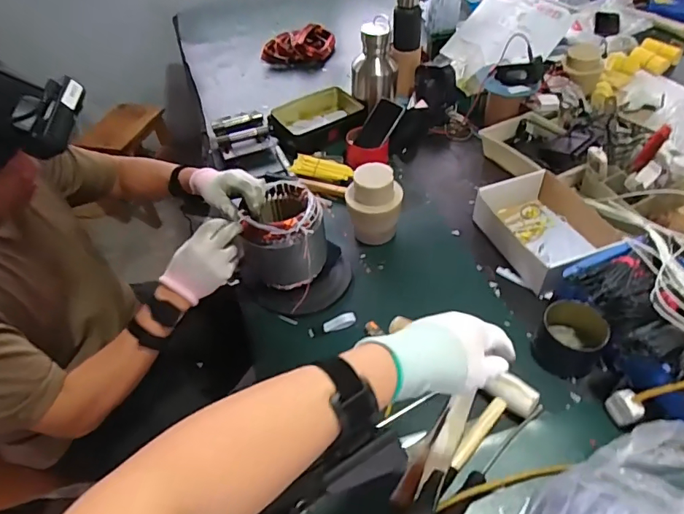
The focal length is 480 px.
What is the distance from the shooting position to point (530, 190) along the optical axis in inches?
43.19

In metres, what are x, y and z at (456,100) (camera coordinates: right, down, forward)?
(0.320, -0.439, 1.353)

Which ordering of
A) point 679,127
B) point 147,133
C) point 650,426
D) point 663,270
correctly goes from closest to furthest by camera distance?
point 650,426
point 663,270
point 679,127
point 147,133

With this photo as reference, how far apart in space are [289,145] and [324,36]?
2.070 ft

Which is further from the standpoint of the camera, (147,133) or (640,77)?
(147,133)

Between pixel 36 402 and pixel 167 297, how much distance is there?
0.23 meters

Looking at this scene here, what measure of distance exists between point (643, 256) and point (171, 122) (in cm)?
210.1

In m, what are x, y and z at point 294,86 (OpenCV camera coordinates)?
(-0.160, -0.570, 1.613)

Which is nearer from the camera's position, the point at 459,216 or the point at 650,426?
the point at 650,426

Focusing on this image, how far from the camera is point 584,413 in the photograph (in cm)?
74.5

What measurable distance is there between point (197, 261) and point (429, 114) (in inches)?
34.19

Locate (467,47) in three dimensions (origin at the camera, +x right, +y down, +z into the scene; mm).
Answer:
(362, -601, 1388)

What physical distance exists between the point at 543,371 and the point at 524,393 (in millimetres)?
111

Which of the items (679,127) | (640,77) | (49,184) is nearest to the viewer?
(49,184)

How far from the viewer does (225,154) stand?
4.085ft

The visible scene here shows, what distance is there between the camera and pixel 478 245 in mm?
1026

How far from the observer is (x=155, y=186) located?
106.5cm

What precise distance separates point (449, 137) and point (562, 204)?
1.267 feet

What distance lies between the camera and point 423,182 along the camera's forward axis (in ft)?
3.99

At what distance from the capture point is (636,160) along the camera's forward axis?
101.1cm

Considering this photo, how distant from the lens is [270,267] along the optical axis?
92.6 cm

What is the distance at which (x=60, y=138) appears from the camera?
1.797 ft

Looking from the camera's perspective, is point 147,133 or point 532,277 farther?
point 147,133
